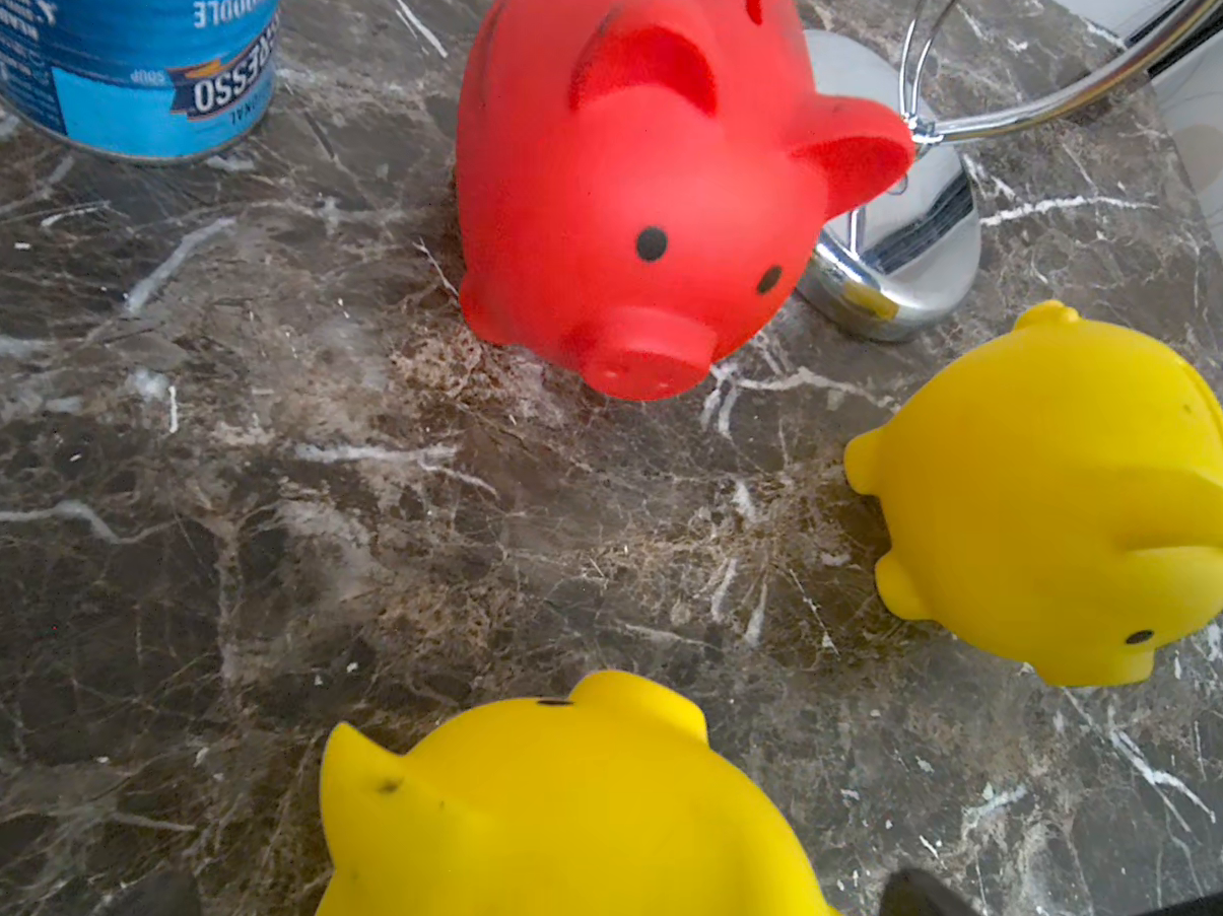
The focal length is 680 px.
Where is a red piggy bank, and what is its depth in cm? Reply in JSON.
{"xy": [662, 162], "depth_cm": 15.1}
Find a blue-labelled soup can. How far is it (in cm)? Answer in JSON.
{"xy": [114, 19], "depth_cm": 15.6}
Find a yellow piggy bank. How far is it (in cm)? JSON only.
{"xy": [1075, 505], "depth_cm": 20.6}
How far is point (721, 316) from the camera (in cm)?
17.6
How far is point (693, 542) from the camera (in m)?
0.243
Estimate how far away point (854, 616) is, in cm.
26.7
